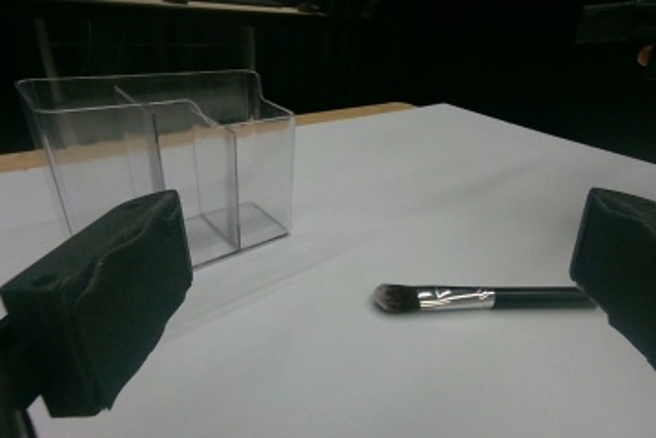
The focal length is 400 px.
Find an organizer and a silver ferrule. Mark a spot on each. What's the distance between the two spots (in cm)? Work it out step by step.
Organizer: pixel (139, 134), depth ≈ 18.2 cm
Silver ferrule: pixel (438, 298), depth ≈ 22.7 cm
Gap across the image ≈ 17.0 cm
Depth gap = 22.7 − 18.2 = 4.5 cm
Total distance = √(gap across the image² + depth gap²) = √(17.0² + 4.5²) = 17.6 cm
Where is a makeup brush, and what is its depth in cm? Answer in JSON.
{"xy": [399, 298], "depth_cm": 22.3}
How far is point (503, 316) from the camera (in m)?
0.228
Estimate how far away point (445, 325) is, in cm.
21.7
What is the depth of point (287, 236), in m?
0.280
